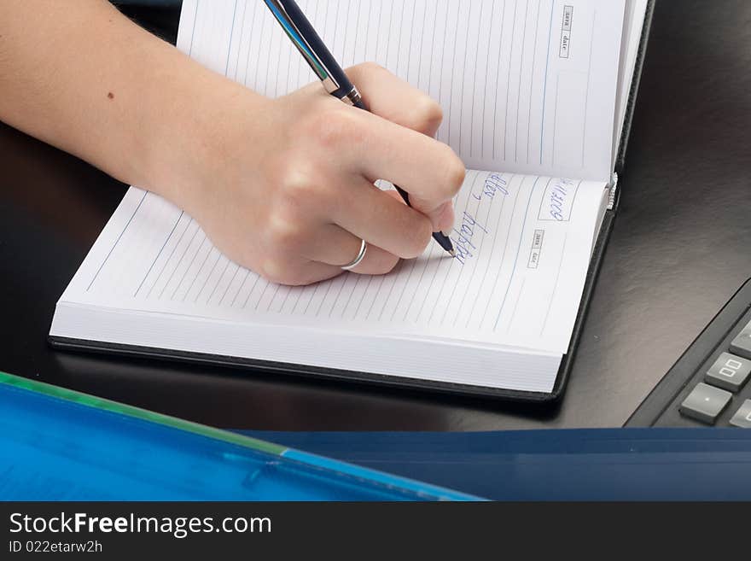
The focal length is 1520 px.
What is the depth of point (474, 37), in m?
0.580
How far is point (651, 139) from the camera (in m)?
0.589
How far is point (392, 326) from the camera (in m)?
0.512
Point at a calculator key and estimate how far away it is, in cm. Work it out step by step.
Location: (705, 403)
Opposite edges: (680, 411), (732, 394)
Size in pixels = √((732 - 680)² + (411 - 394)²) = 55 px
Real size ≈ 1.7 cm
Distance = focal length × real size / size in pixels = 1520 × 1.7 / 55 = 47.0 cm
